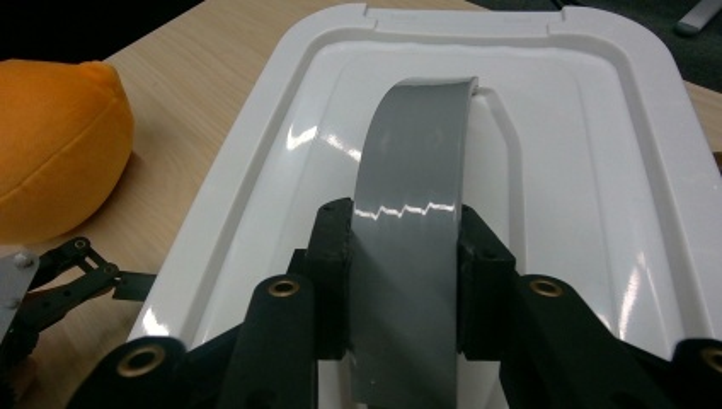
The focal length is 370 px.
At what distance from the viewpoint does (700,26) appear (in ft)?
4.030

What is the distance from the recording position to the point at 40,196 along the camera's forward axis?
0.784 feet

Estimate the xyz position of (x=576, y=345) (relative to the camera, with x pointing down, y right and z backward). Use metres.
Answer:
(0.021, 0.032, -0.055)

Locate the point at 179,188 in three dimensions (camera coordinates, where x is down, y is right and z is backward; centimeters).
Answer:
(-1.3, -15.2, -30.9)

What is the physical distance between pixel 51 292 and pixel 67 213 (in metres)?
0.082

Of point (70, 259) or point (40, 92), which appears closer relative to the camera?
point (70, 259)

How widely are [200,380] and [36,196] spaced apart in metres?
0.256

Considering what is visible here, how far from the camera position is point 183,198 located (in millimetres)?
303

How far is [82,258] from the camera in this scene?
0.220 m

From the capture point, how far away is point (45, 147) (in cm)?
23.5

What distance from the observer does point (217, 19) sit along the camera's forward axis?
1.442 ft

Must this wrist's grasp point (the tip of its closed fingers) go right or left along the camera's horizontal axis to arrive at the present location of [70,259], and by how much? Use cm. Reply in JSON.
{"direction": "left", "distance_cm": 17.8}

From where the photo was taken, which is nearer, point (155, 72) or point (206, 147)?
point (206, 147)

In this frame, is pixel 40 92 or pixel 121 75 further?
pixel 121 75

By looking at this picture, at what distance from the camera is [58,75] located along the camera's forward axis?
0.830 ft

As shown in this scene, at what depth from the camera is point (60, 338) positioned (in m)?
0.250

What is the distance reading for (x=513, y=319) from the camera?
2.76 inches

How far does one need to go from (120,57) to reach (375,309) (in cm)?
47.6

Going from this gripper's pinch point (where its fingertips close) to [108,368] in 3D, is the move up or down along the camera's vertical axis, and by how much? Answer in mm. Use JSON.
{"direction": "down", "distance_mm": 19}

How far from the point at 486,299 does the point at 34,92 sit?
0.303 meters

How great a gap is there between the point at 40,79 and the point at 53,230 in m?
0.105

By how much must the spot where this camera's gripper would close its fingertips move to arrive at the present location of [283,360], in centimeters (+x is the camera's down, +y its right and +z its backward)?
(1.6, -2.0, 6.0)

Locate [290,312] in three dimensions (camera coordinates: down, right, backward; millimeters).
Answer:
(18, -12, -63)

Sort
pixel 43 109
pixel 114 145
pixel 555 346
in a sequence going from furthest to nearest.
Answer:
1. pixel 114 145
2. pixel 43 109
3. pixel 555 346

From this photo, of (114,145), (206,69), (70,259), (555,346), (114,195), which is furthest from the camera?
(206,69)

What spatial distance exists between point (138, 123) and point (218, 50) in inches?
4.69

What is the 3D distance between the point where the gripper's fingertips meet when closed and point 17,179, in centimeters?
24.9
